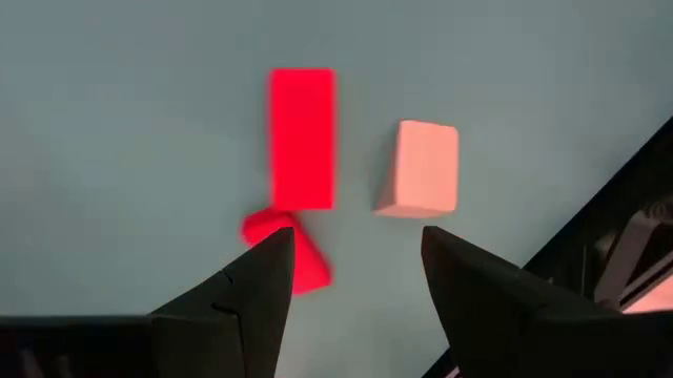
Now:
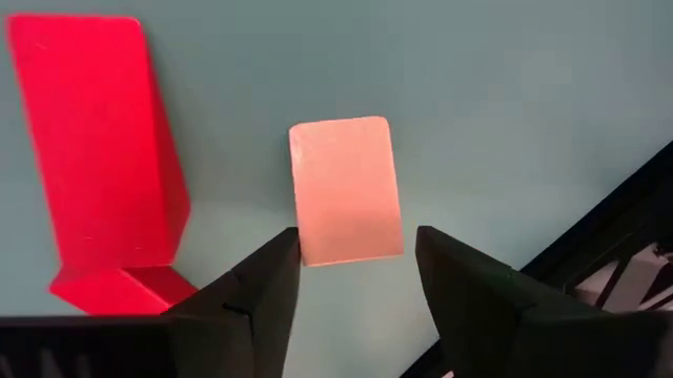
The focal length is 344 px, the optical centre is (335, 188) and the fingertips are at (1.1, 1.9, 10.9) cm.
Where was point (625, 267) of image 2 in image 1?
[623, 230]
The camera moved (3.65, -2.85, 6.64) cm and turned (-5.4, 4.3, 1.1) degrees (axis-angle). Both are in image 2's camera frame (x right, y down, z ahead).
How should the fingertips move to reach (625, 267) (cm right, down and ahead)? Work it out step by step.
Same point in image 1: (623, 230)
Lens distortion: small
With the camera's turn undone = (623, 230) rotated by (5.4, -4.3, -1.1) degrees = (580, 191)
Disparity in y = 191 - 267 = -76 px
Pixels from centre = 191 - 188 = 3 px
Depth = (focal length * move down - pixels from centre * move ahead) / disparity = (344 * (-2.85) - 3 * 6.64) / (-76) = (-980.4 - 19.92) / (-76) = -1000.32 / (-76) = 13.2 cm
Right of the camera ~ 11.3 cm
Down from the camera ~ 3.1 cm
Offset = (right, down, depth) - fingertips = (11.3, 3.1, 13.2) - (1.1, 1.9, 10.9) = (10.2, 1.2, 2.3) cm
If I closed now, would that point be between the fingertips? no
